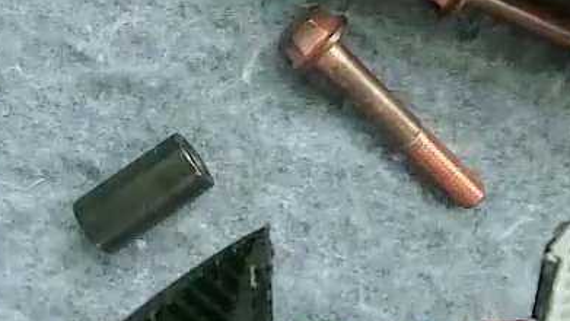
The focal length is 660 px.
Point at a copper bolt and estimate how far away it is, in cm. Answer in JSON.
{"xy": [314, 44], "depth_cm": 17.0}
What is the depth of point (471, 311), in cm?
20.3
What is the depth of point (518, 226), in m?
0.200
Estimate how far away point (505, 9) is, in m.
0.181
